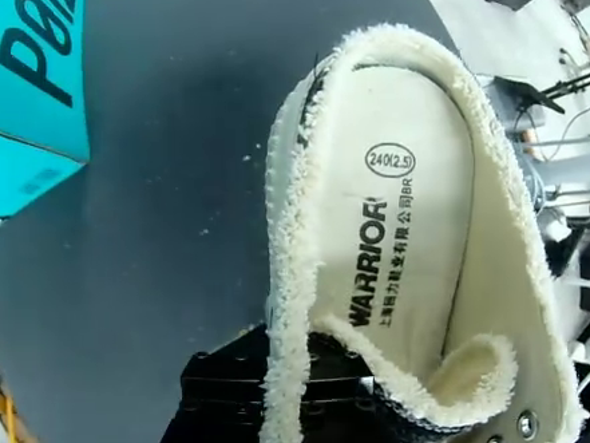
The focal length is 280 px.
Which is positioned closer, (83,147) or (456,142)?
(456,142)

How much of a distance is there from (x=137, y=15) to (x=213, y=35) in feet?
0.324

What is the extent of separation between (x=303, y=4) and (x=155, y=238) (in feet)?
0.885

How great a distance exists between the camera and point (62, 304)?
7.55 inches

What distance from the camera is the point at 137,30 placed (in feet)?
0.671

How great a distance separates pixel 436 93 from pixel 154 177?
0.704ft

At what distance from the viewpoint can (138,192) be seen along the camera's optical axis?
8.14 inches

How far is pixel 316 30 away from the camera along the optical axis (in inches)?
9.13

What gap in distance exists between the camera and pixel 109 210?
20.2 cm

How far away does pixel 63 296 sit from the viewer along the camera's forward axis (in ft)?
0.631

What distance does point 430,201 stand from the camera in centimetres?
14.4

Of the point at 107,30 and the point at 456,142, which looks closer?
the point at 456,142

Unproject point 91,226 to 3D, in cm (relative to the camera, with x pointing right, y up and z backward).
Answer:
(-17.5, -0.4, -19.9)

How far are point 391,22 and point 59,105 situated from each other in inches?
13.40

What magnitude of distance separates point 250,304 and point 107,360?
0.153m

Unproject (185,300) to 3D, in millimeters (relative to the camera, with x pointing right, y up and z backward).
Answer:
(-89, -64, -212)

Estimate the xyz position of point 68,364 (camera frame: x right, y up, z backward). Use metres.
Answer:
(-0.226, -0.145, -0.190)

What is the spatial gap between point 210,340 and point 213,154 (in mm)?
154

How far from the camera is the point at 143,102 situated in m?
0.207

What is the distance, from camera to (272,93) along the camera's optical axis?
0.224m

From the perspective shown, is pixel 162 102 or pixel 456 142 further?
pixel 162 102
